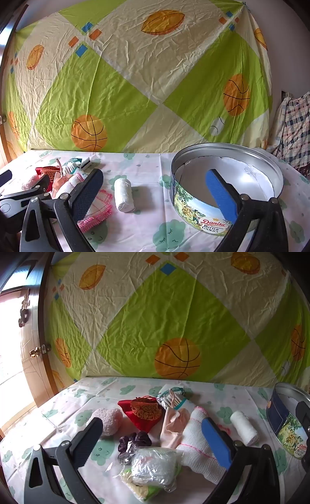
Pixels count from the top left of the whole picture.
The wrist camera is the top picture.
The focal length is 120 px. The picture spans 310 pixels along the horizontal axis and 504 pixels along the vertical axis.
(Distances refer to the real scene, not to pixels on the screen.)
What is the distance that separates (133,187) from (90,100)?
0.288 metres

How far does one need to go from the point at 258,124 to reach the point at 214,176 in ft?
1.589

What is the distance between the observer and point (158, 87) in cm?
36.0

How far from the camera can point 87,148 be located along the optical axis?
1.355 feet

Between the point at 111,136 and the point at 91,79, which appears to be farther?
the point at 111,136

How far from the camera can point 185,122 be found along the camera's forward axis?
0.416 metres

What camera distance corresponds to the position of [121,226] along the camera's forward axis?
15.0 centimetres

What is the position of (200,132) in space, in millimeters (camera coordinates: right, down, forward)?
(163, 24, 421)

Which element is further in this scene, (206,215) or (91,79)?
(91,79)

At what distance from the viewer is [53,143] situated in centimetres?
39.2

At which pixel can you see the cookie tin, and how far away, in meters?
[193, 209], 0.143 meters

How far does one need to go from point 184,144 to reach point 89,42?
0.493 meters

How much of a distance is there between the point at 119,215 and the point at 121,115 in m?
0.283

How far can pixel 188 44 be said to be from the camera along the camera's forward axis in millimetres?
330

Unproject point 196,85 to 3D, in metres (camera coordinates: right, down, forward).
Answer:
(0.138, -0.134, 0.378)

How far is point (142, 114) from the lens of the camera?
1.269 ft

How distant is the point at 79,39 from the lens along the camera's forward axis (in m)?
0.296

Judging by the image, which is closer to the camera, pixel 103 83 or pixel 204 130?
pixel 103 83

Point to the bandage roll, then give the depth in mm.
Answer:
(123, 197), 190 mm
